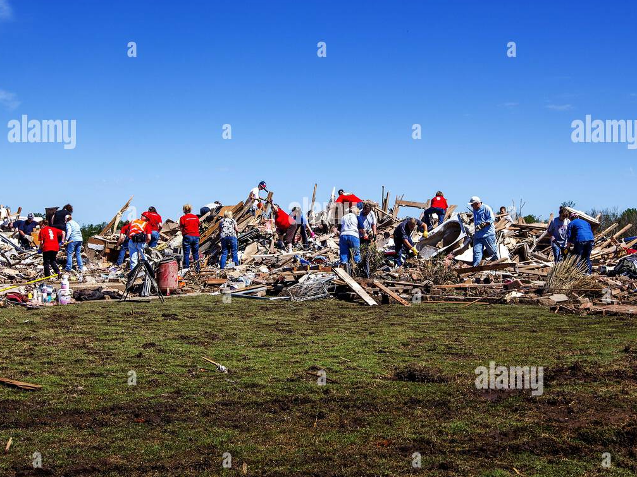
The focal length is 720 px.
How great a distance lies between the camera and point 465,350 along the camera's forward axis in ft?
31.4

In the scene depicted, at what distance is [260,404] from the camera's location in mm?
6831

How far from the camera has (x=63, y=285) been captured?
1524cm

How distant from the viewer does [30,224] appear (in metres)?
27.6

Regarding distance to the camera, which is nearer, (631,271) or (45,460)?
(45,460)

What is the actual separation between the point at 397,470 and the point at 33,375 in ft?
16.0

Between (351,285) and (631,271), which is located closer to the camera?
(351,285)

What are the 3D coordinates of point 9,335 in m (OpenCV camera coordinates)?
(-4.69, 1.47, 10.99)

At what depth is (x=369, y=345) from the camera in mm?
10040

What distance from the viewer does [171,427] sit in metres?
6.09

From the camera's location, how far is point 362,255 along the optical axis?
17663mm

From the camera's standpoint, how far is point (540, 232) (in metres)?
27.3

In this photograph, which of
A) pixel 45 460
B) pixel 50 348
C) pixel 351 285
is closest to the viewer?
pixel 45 460

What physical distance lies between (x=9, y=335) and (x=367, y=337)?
5401mm

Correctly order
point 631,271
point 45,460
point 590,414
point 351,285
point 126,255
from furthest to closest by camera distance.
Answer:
point 126,255, point 631,271, point 351,285, point 590,414, point 45,460

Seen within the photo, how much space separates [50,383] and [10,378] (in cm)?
55

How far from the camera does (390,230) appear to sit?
2744cm

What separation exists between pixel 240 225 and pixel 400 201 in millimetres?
7230

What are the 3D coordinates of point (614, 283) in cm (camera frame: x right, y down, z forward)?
(666, 101, 1621)

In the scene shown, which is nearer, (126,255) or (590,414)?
(590,414)

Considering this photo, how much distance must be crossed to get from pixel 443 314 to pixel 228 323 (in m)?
4.11

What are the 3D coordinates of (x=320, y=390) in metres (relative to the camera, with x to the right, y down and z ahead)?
(0.02, 1.55, 7.37)

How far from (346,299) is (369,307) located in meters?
1.19
